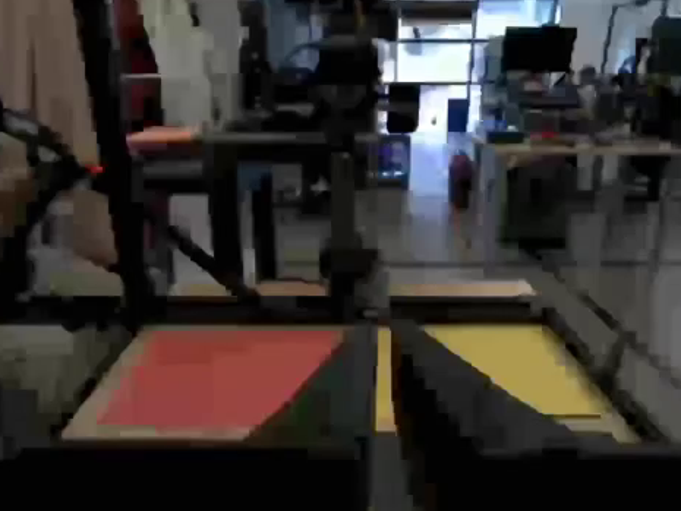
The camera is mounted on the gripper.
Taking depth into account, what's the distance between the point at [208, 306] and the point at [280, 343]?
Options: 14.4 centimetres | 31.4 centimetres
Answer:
14.4 centimetres
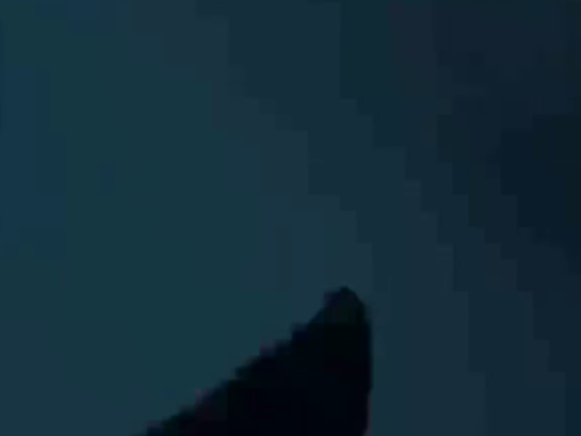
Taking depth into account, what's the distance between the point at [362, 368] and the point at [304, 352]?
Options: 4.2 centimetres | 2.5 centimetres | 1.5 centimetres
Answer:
1.5 centimetres
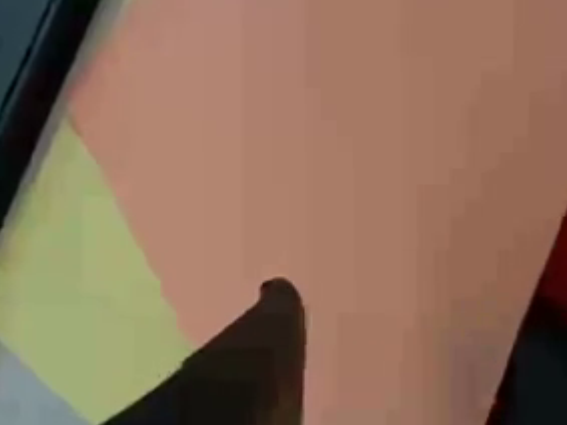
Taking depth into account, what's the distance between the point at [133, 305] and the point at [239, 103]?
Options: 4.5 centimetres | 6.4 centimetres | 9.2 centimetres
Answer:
9.2 centimetres
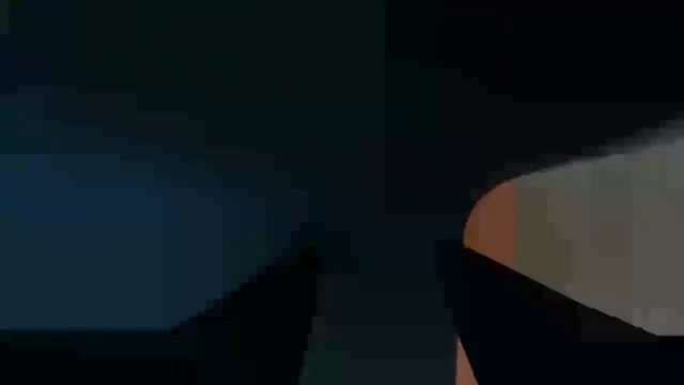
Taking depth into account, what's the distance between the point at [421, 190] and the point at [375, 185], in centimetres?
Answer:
1.4 centimetres
